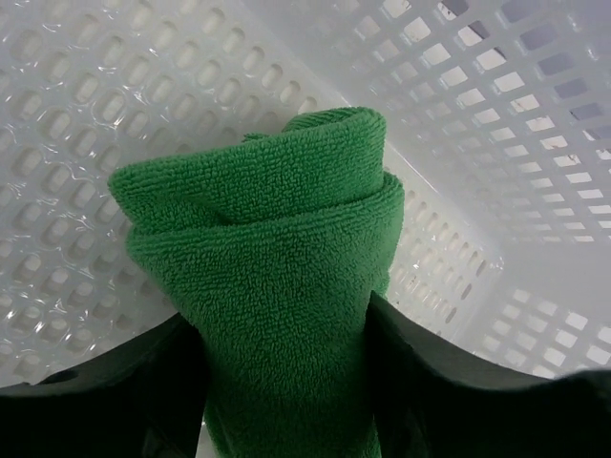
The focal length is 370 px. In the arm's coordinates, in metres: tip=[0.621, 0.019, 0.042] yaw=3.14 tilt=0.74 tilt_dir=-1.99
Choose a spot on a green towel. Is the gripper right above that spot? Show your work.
Green towel: pixel (265, 234)
Going straight down, the gripper lands at: (291, 293)
Gap right in the picture ≈ -0.023 m
Gap up in the picture ≈ 0.034 m
Picture right, in the arm's axes = (cos(yaw), sin(yaw)) = (cos(3.14), sin(3.14)) = (-1.000, 0.002)
Picture up, in the arm's axes = (-sin(yaw), cos(yaw)) = (-0.002, -1.000)
Move = gap right × picture right + gap up × picture up = -0.023 × (-1.000, 0.002) + 0.034 × (-0.002, -1.000) = (0.023, -0.034) m
Goal = tip + move = (0.621, 0.019) + (0.023, -0.034) = (0.644, -0.015) m
Distance to move = √(0.023² + (-0.034)²) = 0.041 m
Lined up (within 0.02 m)? 0.041 ≥ 0.02, so no
